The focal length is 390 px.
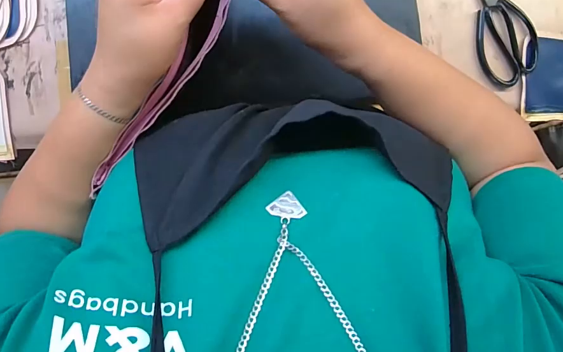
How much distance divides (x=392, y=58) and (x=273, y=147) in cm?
11.4

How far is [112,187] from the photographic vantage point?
27.8 cm

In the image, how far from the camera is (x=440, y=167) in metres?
0.262

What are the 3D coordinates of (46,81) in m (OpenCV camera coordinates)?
(-0.281, -0.103, 0.400)

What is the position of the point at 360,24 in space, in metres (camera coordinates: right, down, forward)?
(0.059, -0.105, 0.262)

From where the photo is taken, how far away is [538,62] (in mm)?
450

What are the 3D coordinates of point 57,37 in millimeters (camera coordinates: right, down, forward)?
(-265, -155, 388)

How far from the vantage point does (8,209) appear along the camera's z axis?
0.294 meters

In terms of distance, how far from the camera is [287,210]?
0.788 feet

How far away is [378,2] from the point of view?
40.4cm

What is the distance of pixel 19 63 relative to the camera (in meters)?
0.388

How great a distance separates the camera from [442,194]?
245 mm

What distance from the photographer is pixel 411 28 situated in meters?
0.409
